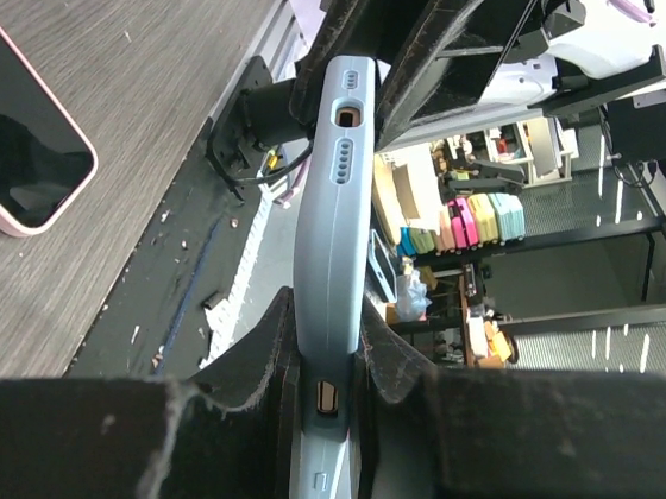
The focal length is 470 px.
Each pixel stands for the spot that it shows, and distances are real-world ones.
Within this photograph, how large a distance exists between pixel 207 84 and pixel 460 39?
0.34m

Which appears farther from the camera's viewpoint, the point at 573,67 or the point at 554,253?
the point at 554,253

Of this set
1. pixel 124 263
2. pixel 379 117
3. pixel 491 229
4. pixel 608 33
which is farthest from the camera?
pixel 491 229

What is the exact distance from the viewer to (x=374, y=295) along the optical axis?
86.3 cm

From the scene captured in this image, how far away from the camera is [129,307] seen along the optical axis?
1.004 feet

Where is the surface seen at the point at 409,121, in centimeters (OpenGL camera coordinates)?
(2.6, 4.4, -15.9)

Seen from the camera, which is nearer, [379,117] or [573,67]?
[379,117]

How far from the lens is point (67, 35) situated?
0.950 ft

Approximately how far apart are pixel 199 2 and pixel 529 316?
483.0 cm

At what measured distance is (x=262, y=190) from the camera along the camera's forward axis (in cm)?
51.6

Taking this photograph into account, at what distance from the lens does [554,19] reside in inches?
10.93

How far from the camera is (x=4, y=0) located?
0.827 ft

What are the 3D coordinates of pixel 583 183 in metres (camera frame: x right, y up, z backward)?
(2.737, 0.723, -5.046)

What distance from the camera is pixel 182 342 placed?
34.8 centimetres

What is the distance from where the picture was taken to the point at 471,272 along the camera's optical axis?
3.28 metres

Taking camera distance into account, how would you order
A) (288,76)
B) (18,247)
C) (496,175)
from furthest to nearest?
(496,175) > (288,76) > (18,247)

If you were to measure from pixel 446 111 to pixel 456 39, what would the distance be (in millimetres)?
25

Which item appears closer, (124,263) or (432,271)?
(124,263)

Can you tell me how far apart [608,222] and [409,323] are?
2.78 meters

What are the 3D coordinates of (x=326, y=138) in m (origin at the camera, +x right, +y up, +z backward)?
(-0.001, 0.022, -0.092)

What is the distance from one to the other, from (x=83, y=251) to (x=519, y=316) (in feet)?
16.20

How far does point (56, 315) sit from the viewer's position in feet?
0.83

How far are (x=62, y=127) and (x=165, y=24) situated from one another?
0.18 meters
